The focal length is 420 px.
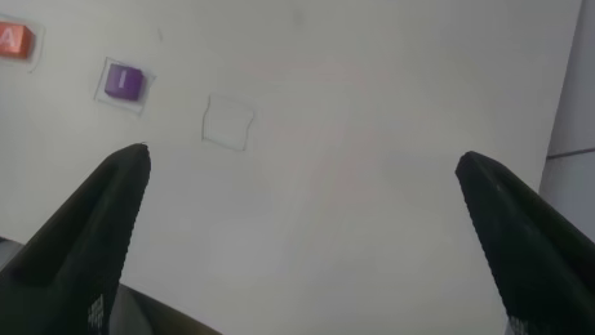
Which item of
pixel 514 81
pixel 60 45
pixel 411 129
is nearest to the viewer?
pixel 60 45

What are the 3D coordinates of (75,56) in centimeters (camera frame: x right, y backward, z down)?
(-22.4, -41.1, -11.3)

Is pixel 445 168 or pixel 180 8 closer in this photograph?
pixel 180 8

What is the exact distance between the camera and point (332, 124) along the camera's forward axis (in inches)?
18.07

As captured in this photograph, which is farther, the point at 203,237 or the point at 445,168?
the point at 445,168

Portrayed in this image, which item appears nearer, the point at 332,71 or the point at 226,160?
the point at 226,160

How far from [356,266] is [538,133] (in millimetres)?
268

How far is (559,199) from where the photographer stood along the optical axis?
0.50 meters

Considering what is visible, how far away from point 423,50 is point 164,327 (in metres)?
0.86

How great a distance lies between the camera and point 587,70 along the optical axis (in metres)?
0.51

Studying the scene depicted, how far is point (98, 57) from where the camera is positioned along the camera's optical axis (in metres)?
0.41

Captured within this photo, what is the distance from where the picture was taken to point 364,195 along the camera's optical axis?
1.503 ft

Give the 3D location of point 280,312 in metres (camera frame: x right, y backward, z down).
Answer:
(-0.018, -0.428, 0.150)

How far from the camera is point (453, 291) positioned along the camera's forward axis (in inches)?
18.36

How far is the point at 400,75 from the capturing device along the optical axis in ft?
1.57

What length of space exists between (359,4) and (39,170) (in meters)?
0.38

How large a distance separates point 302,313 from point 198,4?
1.126 feet

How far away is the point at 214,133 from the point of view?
433mm

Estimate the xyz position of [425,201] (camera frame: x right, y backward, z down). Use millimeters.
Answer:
(140, -471, 38)

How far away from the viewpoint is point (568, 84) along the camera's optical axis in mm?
529

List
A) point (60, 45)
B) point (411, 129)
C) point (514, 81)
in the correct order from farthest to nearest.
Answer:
point (514, 81) → point (411, 129) → point (60, 45)

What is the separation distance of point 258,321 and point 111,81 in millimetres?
282

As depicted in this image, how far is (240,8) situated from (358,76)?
0.15 metres
